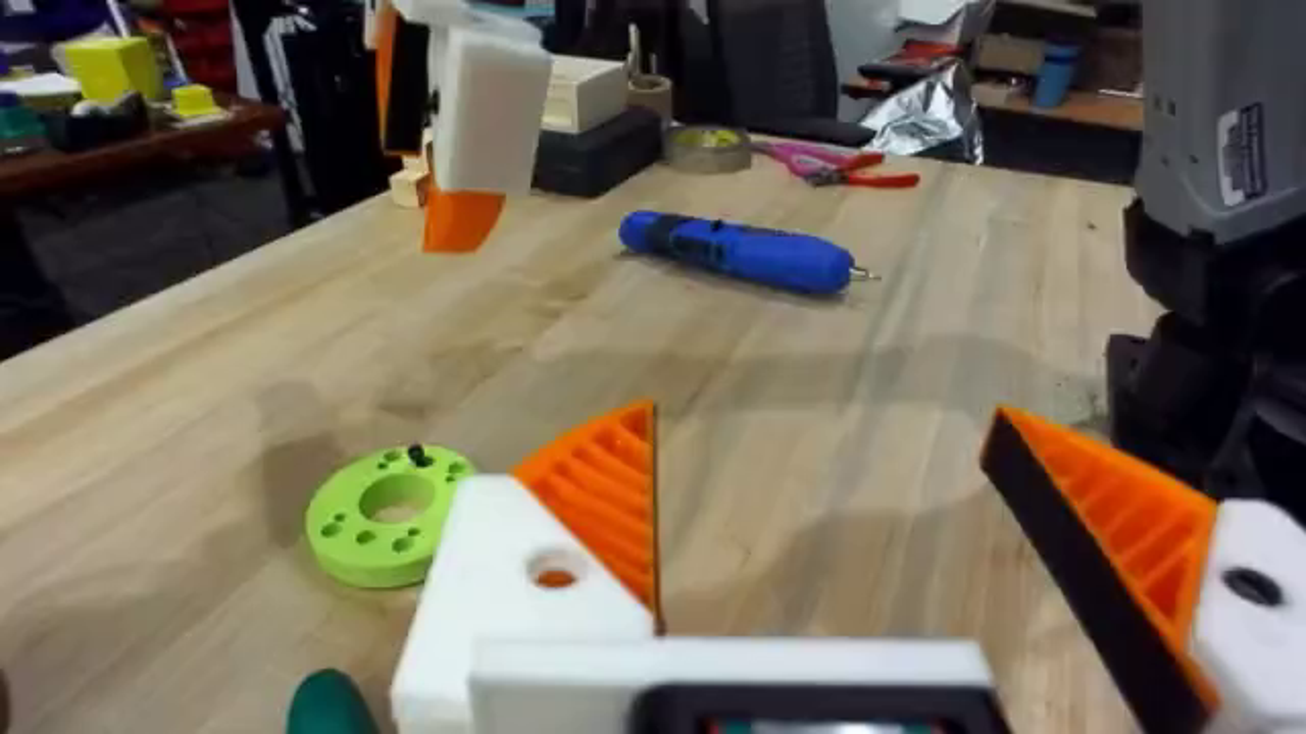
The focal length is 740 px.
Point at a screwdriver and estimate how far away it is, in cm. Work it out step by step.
Position in the image: (790, 261)
Endpoints: (621, 227), (875, 278)
Span in the image = sqrt((875 - 621)^2 + (278 - 227)^2) = 259 px
Real span ≈ 22.3 cm
Distance = focal length * real span / span in the image = 740 * 22.3 / 259 = 63.7 cm
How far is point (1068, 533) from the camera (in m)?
0.17
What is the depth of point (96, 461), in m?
0.43
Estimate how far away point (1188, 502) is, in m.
0.16
